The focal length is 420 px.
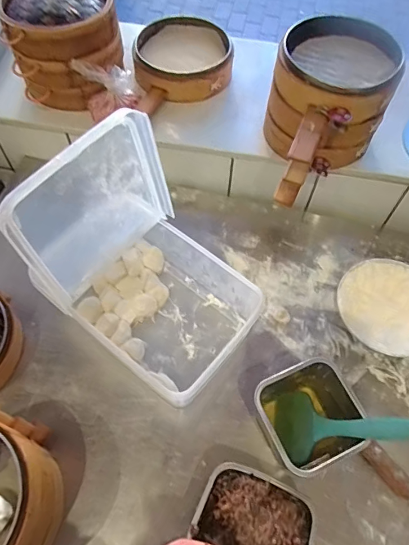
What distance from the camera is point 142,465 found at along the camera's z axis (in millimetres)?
565

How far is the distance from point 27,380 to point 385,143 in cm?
69.8

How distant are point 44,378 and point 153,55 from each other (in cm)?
58.9

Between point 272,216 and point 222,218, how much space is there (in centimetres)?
9.3

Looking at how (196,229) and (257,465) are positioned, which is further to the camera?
(196,229)

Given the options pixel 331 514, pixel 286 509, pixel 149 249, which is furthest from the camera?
pixel 149 249

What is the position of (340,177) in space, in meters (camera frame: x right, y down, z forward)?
(0.236, -0.165, 0.734)

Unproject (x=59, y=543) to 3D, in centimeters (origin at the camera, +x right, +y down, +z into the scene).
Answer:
(-17.8, 33.4, 52.1)

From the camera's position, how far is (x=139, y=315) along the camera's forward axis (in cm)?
65.5

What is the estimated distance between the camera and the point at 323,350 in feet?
2.14

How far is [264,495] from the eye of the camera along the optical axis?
1.594ft

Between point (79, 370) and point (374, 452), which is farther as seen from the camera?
point (79, 370)

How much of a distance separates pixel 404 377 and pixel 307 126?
15.52 inches

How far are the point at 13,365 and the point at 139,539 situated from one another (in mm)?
292

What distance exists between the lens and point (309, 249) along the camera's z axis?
74.3 centimetres

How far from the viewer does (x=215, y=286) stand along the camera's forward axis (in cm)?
66.0

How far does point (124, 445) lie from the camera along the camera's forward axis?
0.58 meters

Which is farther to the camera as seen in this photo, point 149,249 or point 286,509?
point 149,249

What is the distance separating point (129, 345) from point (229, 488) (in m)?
0.24

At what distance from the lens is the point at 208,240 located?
0.74 m

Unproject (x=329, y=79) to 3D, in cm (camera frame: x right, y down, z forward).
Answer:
(18.2, -28.2, 61.6)

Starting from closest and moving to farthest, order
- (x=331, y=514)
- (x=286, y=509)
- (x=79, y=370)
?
(x=286, y=509), (x=331, y=514), (x=79, y=370)

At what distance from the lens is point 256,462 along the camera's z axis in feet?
1.91
